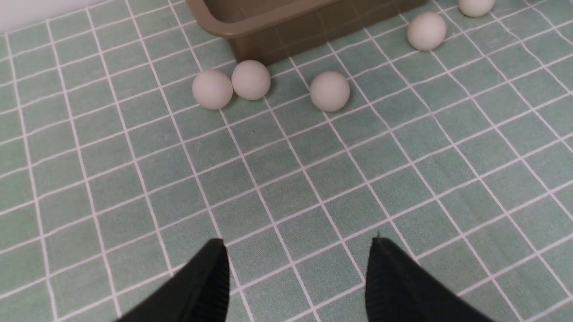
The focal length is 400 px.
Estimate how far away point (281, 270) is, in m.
0.341
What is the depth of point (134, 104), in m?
0.429
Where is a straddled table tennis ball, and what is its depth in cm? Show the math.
Position in the image: (426, 28)
Edge pixels: (414, 18), (440, 44)
Apparent size = √((440 - 414)² + (44 - 18)²) = 37 px
Actual size ≈ 3.9 cm
Depth = focal length × actual size / apparent size = 400 × 3.9 / 37 = 42.2 cm
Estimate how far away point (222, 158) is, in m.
0.394
